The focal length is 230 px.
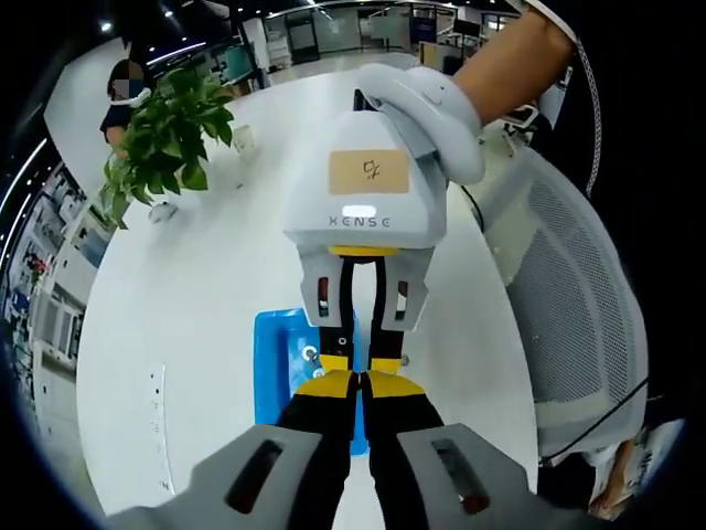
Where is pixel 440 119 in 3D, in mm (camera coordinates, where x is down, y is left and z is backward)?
(-49, -28, -63)

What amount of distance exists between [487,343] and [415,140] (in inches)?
11.23

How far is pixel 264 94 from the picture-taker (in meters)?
1.04

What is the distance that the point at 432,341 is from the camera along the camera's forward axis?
276mm

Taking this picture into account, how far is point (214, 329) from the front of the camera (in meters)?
0.31

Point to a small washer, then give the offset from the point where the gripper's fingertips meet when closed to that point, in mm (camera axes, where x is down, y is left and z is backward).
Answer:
(310,353), offset (55, 64, -166)

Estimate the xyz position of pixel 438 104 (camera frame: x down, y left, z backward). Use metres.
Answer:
(-0.053, -0.027, -0.060)

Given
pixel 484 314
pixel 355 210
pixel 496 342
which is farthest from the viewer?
pixel 484 314

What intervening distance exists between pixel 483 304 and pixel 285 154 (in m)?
0.57

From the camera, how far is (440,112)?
0.203 feet

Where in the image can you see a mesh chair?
(574, 320)

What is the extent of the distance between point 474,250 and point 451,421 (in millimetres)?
256

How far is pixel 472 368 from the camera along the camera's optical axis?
25.0 centimetres

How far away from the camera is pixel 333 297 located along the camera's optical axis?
15.0 centimetres

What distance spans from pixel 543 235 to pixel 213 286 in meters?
0.56

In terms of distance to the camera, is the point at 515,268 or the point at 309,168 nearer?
the point at 309,168

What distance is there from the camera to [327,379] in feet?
0.33

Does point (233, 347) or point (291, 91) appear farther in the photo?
point (291, 91)

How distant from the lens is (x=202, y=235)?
1.402 feet
